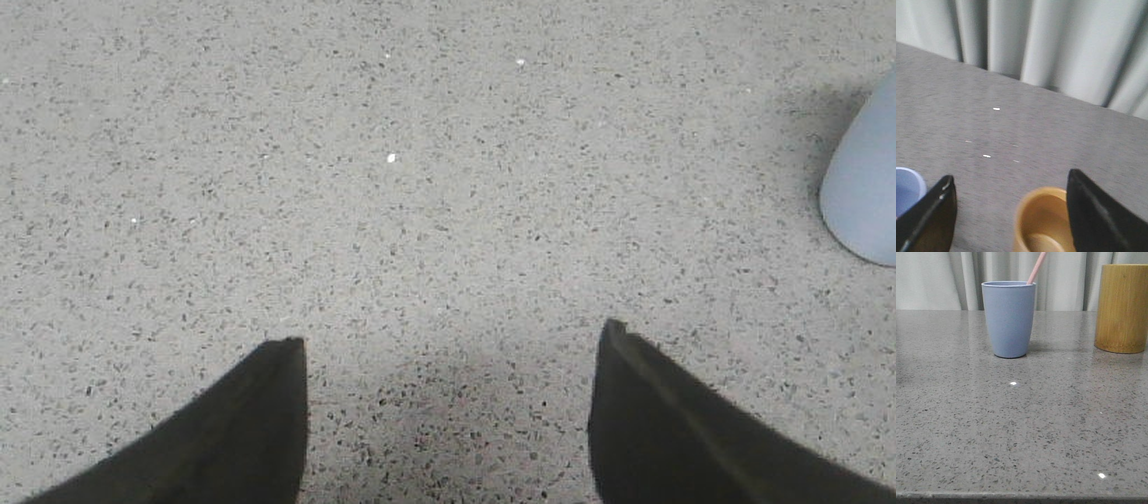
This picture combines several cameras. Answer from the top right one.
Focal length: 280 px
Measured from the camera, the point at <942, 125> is 51.6 cm away.
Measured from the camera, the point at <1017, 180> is 45.2 cm away.
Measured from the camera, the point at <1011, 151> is 49.0 cm away.
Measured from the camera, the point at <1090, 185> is 9.9 cm away.
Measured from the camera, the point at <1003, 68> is 63.8 cm away.
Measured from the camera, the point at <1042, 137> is 51.7 cm away.
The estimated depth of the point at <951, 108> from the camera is 54.6 cm.
